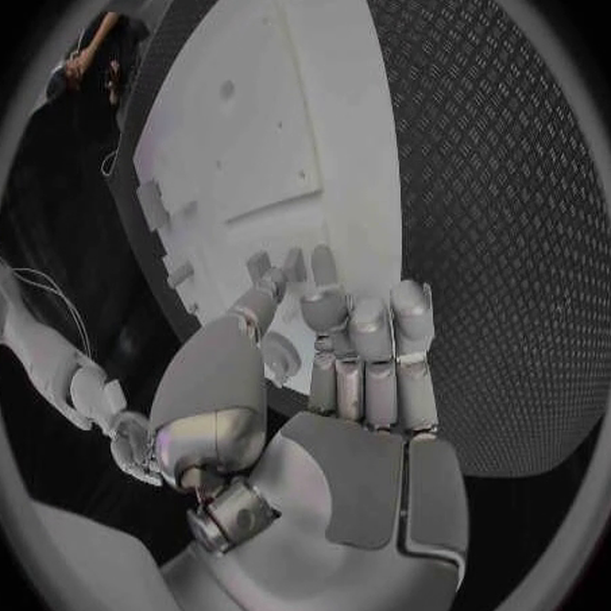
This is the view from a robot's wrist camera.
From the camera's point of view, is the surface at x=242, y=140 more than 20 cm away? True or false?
false

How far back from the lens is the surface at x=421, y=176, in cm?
It's about 8.7 cm away.

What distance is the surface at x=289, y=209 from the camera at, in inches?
That's 5.2 in.

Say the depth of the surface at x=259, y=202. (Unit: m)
The depth is 0.132 m.

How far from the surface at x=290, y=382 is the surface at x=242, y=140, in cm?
roughly 26.5 cm

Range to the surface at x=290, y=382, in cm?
I'd say 28.6 cm.

